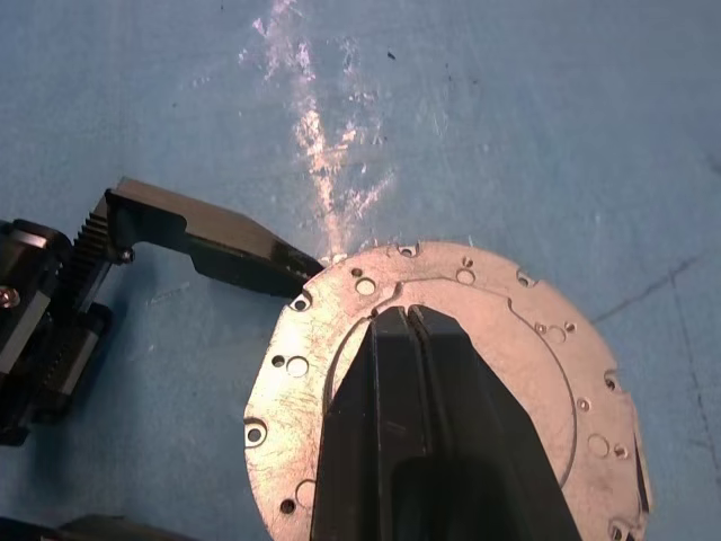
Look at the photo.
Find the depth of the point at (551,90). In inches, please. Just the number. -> 7.7
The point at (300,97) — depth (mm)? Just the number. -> 192
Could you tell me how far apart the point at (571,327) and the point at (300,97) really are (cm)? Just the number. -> 14.4
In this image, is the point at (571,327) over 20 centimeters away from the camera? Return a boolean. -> False
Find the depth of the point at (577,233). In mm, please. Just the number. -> 171
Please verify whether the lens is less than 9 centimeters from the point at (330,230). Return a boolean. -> False
